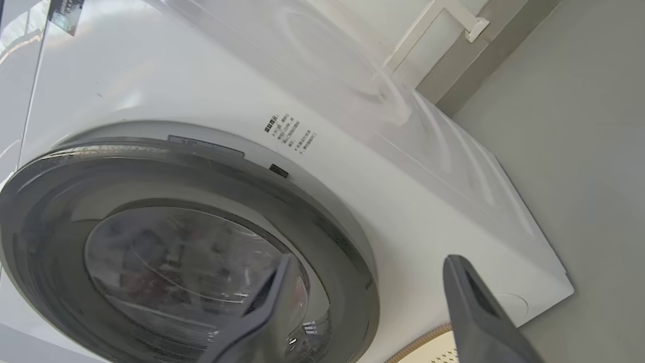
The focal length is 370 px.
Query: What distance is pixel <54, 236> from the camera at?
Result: 45.6 centimetres.
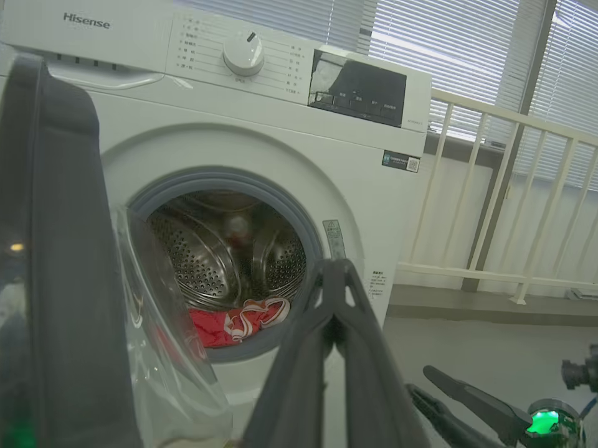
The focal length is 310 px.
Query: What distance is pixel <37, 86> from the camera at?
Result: 14.3 centimetres.
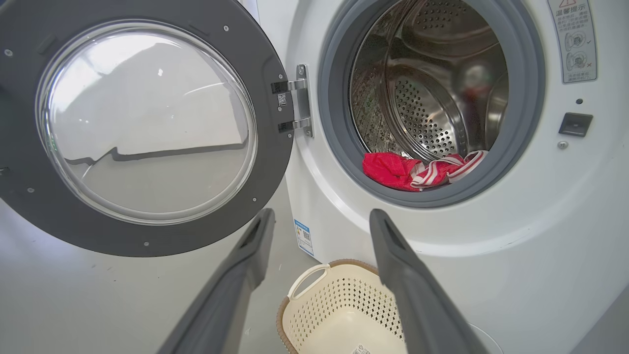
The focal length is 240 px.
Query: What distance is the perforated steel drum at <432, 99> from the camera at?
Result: 67.3 centimetres.
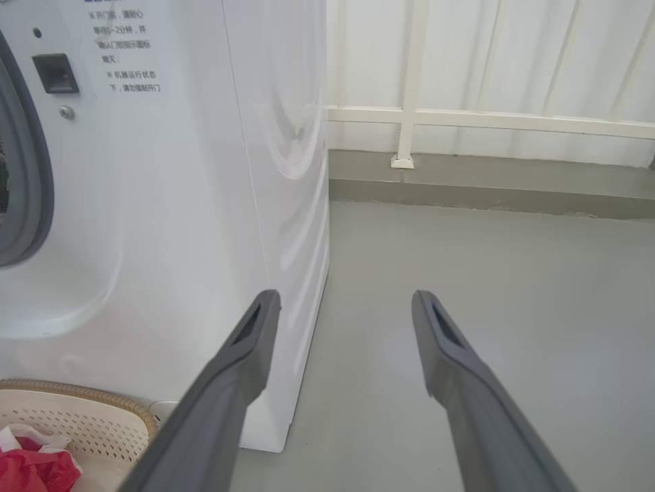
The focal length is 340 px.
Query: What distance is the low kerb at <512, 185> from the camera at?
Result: 104.0 centimetres.
